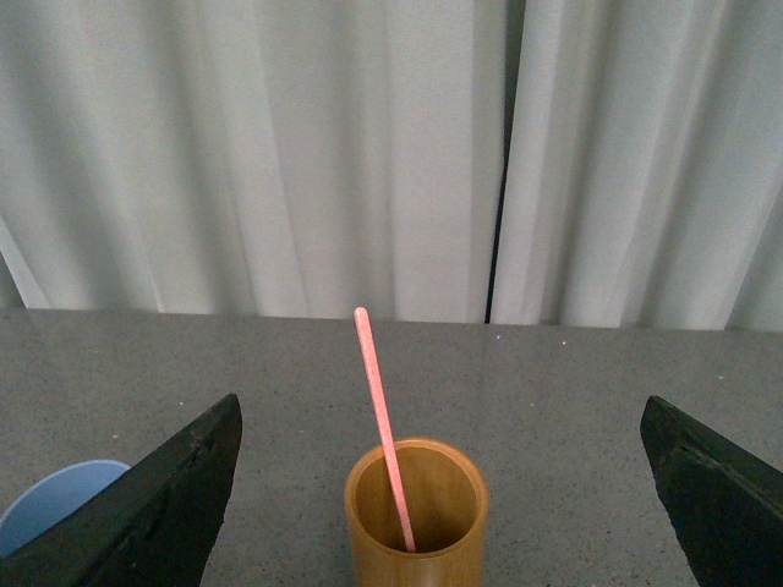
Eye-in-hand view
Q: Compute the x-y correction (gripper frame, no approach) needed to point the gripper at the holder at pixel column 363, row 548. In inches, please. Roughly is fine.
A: left: 1in and down: 7in
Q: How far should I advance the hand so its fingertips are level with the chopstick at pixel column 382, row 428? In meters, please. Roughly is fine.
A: 0.14m
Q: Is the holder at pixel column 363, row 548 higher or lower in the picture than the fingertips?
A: lower
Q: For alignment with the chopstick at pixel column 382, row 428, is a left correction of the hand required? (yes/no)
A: yes
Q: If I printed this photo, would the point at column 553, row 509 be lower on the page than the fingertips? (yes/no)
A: yes
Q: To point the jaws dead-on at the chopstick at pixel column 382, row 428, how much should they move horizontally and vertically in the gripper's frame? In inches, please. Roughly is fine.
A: left: 1in and down: 6in
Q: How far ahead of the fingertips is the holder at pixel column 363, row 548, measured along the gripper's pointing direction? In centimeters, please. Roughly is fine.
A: 8cm
